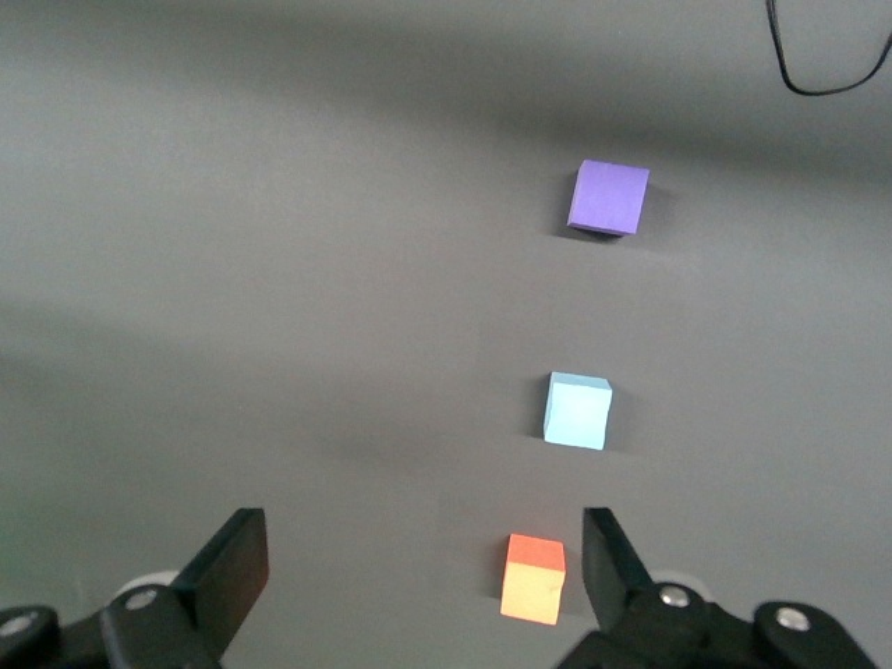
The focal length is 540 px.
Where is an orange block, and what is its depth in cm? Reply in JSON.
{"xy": [534, 570], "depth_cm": 57.4}
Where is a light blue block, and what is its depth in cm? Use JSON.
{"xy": [577, 407], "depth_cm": 53.4}
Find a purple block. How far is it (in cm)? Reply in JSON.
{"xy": [608, 195], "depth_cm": 51.1}
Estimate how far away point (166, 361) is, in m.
0.665
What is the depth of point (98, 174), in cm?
64.8
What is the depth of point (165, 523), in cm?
69.4
